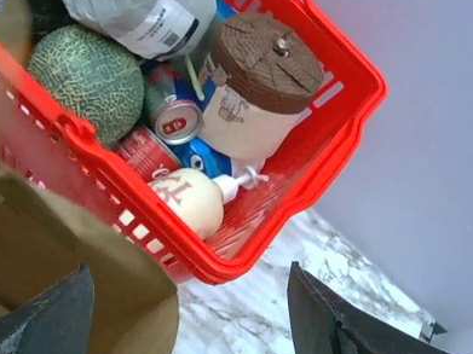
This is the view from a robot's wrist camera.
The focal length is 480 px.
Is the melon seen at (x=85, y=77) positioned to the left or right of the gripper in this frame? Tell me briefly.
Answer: left
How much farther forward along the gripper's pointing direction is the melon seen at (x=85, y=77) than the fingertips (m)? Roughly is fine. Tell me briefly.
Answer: About 0.30 m, forward only.
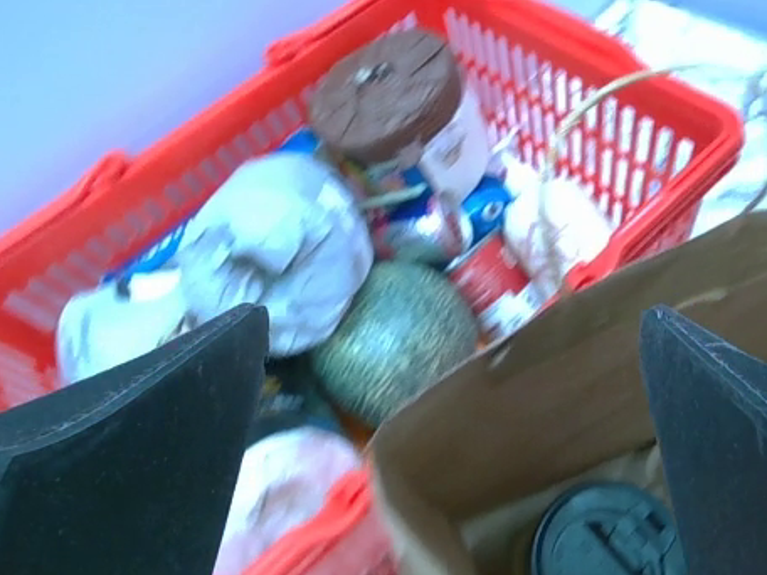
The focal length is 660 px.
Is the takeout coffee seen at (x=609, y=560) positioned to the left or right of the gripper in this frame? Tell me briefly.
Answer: right
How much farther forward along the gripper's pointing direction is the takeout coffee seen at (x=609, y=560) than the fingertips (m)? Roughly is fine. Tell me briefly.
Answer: About 0.01 m, forward only.
